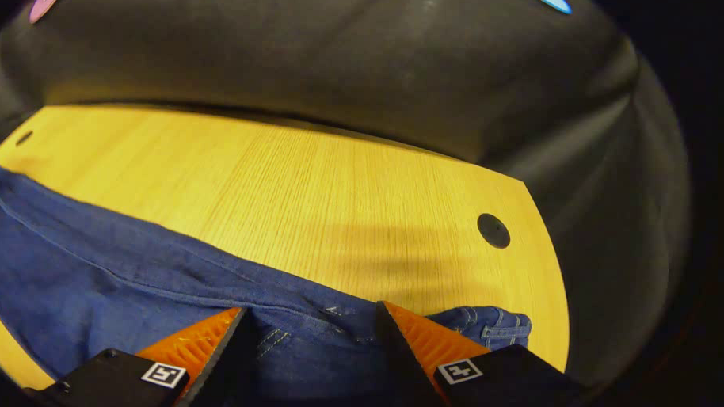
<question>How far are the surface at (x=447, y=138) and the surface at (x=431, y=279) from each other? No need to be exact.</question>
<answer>Straight line: 0.22 meters.</answer>
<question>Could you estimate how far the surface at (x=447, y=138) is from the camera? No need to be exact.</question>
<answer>0.33 meters, roughly.</answer>
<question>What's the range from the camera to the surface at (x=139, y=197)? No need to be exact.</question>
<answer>It's 0.17 meters away.</answer>
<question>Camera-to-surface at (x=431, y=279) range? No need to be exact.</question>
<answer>I'd say 0.22 meters.</answer>
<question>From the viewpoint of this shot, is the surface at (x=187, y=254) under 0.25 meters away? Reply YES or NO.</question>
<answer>YES</answer>
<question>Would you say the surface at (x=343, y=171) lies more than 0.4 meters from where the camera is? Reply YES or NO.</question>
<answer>NO</answer>
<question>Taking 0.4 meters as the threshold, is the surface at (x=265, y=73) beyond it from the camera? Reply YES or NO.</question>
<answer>NO</answer>
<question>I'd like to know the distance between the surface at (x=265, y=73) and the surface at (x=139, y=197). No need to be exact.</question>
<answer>Around 0.20 meters, point to point.</answer>
